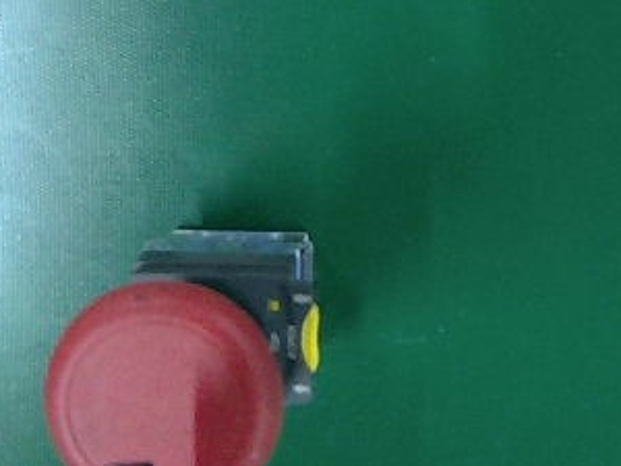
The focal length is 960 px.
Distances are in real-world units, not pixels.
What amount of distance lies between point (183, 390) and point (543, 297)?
0.308ft

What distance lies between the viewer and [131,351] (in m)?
0.17

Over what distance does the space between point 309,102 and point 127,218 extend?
5.1 centimetres

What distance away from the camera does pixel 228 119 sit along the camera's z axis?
221 mm

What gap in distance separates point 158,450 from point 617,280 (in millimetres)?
111

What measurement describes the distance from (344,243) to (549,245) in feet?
0.15

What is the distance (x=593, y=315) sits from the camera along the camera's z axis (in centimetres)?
22.1

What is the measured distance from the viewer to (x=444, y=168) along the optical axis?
8.58 inches

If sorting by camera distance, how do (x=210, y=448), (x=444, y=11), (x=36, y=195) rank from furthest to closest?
(x=36, y=195), (x=444, y=11), (x=210, y=448)

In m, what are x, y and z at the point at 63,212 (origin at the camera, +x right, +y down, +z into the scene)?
(-0.058, -0.005, 0.230)

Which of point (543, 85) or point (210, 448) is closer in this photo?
point (210, 448)

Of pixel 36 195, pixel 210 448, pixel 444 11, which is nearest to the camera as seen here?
pixel 210 448

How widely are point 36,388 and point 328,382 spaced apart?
7.0 cm

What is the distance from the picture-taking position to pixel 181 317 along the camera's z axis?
16.5cm

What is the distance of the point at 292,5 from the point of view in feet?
0.70

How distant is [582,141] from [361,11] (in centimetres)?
5.8

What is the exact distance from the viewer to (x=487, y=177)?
8.55 inches

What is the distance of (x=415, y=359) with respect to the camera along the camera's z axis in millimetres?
227

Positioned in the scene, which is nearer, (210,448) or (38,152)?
(210,448)

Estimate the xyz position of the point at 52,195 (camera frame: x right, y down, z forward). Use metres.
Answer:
(-0.060, -0.009, 0.230)

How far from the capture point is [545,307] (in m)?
0.22

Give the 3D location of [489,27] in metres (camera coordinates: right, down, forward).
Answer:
(0.040, -0.046, 0.210)
